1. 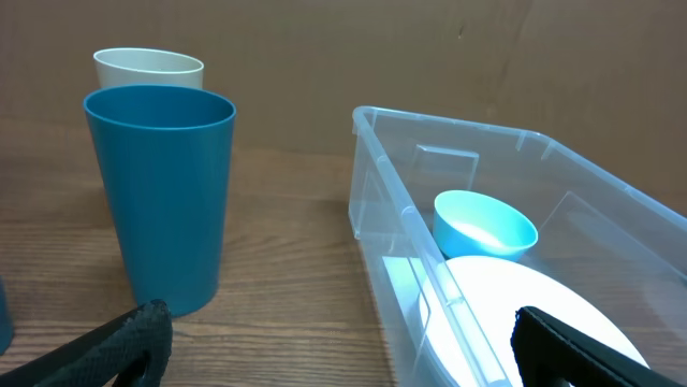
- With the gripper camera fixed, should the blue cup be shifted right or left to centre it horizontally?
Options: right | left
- left
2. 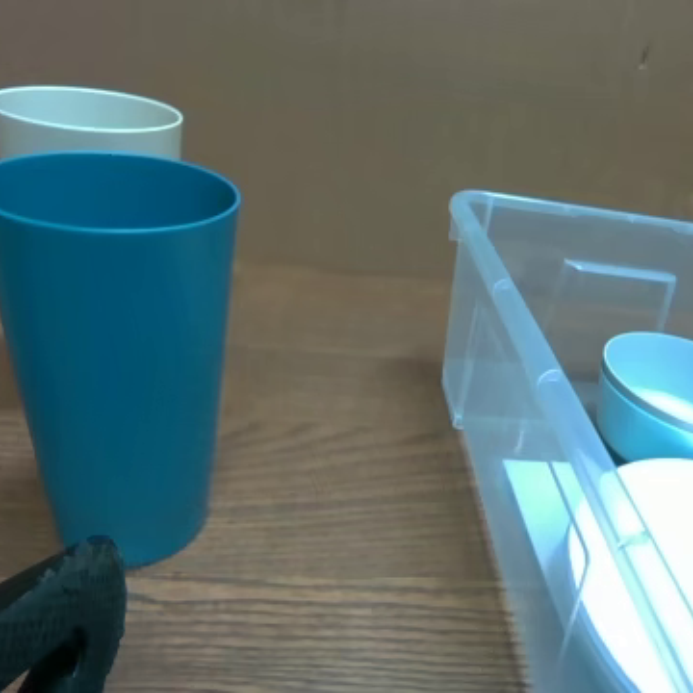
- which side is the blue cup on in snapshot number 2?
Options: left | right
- left
